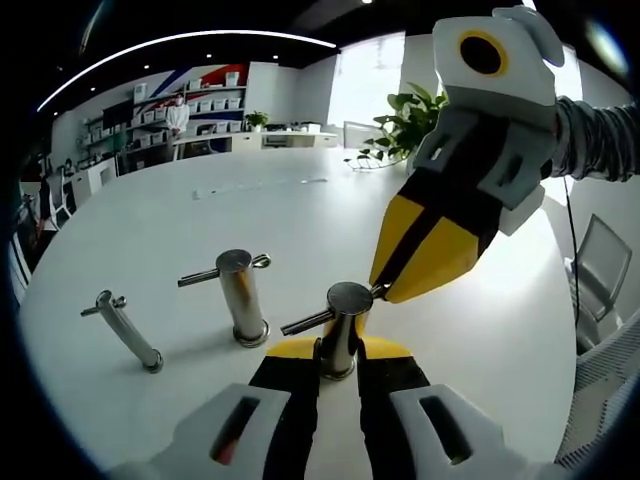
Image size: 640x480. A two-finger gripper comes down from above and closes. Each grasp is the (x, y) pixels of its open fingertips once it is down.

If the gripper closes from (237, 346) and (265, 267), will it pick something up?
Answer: Yes

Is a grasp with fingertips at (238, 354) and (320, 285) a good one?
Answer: No

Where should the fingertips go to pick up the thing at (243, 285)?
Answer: [[178, 313], [288, 291]]

